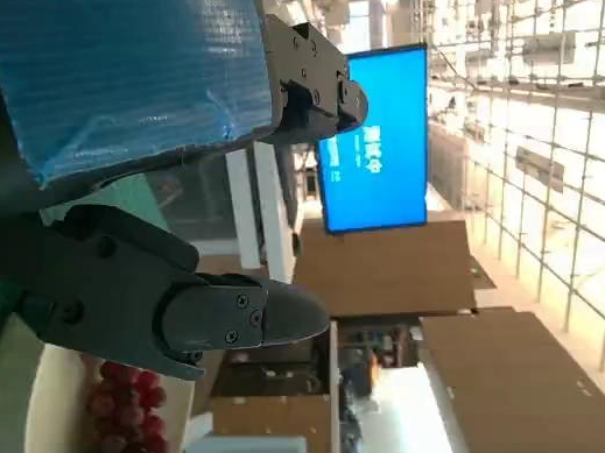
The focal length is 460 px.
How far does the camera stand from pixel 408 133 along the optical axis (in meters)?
1.44

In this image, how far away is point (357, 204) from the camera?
155.3cm

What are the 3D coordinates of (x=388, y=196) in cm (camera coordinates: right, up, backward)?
(28.4, 9.9, -152.6)

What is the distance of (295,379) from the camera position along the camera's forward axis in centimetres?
300.7

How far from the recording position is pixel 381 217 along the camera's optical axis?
155.4cm

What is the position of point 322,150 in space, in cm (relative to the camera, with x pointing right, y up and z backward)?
(6.3, 24.4, -148.8)

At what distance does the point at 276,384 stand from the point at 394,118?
210.9cm

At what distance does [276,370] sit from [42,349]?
9.774ft

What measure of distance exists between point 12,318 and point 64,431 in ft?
0.36

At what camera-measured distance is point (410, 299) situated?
3510 millimetres

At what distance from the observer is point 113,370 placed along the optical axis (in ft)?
1.20

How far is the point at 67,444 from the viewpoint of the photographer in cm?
32.4

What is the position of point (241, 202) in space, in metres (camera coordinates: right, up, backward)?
(-0.188, 0.075, -1.414)

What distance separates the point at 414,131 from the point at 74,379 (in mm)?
1279

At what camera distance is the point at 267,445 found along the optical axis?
103.5cm

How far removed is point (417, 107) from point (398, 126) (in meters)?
0.08

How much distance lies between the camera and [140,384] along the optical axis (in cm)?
36.7
